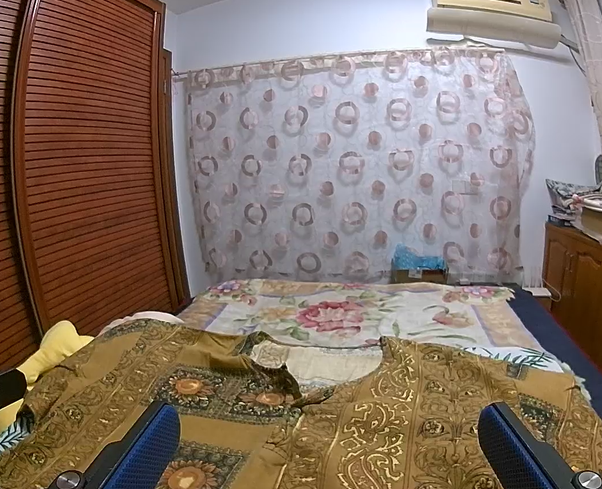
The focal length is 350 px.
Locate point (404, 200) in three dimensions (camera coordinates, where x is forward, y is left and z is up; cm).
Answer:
(207.7, -61.4, 28.0)

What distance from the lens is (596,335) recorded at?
4.020 ft

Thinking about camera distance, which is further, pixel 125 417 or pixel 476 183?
pixel 476 183

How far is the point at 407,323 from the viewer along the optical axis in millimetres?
1135

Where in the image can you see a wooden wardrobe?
[18, 172]

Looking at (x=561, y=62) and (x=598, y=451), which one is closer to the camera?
(x=598, y=451)

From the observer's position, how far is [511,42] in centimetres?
172.5

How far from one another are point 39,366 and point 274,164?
1.846 meters

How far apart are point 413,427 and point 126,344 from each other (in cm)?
38.3

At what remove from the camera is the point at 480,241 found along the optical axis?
1978mm

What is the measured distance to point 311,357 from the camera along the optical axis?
43.3 centimetres

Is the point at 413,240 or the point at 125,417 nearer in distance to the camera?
the point at 125,417

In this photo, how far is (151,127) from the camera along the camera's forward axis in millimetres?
1321

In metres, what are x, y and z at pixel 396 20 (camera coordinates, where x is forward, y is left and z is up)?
(1.884, -0.558, 1.462)

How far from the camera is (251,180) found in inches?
88.86

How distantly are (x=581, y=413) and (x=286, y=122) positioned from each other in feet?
7.079

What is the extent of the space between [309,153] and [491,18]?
1.460 metres

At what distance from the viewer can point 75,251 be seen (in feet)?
3.093
